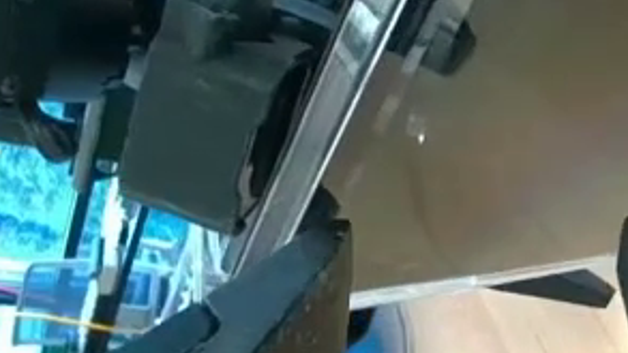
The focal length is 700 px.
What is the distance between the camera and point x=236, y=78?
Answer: Its depth is about 171 millimeters.
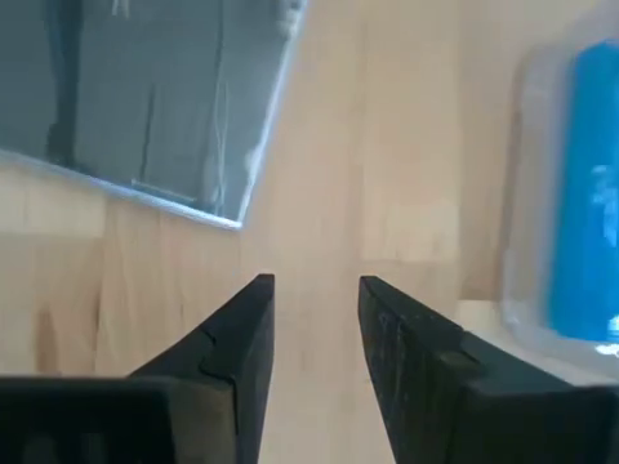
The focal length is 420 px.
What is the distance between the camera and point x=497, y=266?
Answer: Its depth is about 192 millimeters.
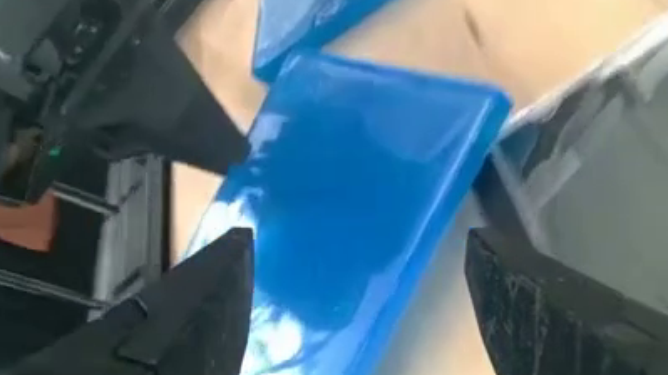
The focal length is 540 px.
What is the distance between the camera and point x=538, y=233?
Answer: Its depth is about 178 millimeters.
